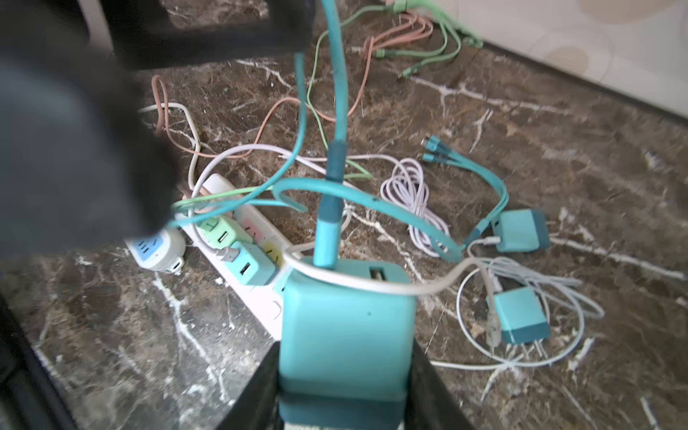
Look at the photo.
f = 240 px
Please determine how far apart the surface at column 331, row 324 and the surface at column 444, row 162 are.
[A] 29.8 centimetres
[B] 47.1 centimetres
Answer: A
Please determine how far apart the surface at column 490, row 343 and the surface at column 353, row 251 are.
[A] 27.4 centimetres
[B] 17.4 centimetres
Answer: B
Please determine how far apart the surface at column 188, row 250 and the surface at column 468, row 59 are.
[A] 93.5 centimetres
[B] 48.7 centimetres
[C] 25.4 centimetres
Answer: B
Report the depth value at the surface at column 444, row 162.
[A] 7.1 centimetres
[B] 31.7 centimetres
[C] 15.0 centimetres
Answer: B
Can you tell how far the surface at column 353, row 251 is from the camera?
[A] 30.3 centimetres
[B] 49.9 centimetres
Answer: A
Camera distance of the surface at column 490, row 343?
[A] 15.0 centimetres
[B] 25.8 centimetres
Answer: B
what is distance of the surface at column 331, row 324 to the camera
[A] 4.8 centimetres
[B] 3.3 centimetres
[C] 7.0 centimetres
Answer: C
